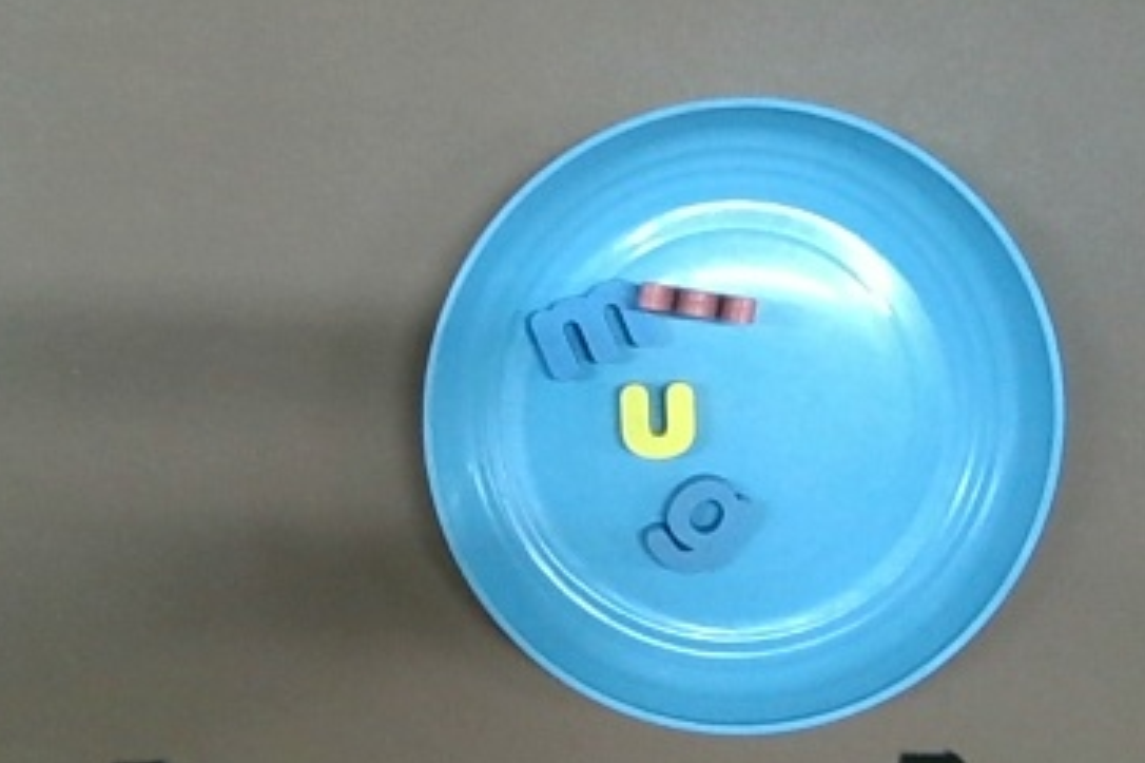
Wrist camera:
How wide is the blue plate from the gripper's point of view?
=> Around 19.7 centimeters.
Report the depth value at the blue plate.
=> Around 39.7 centimeters.
